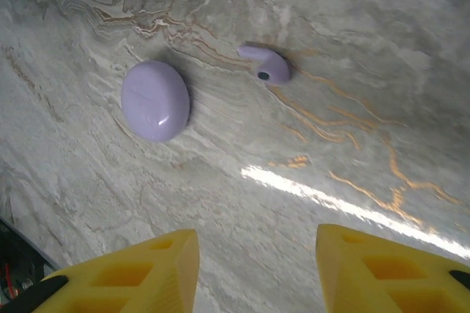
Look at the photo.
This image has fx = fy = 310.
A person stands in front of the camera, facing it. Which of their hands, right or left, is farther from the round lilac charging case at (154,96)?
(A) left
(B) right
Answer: (A) left
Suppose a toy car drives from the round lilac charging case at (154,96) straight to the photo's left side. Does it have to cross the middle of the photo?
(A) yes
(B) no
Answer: (B) no
